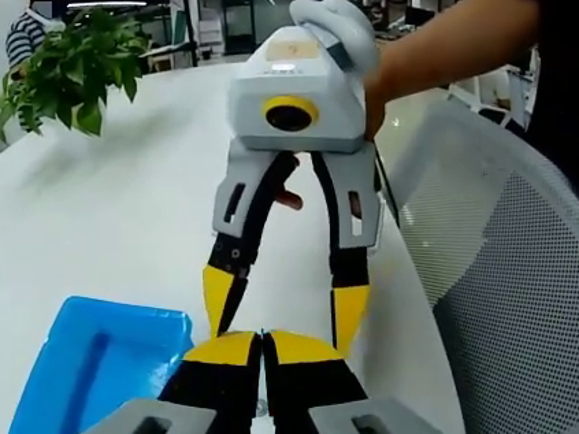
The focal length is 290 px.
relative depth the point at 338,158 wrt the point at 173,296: -94 mm
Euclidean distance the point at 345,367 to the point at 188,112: 809 mm
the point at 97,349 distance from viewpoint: 203 mm
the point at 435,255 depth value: 322 mm
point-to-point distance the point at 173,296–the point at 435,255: 303 mm
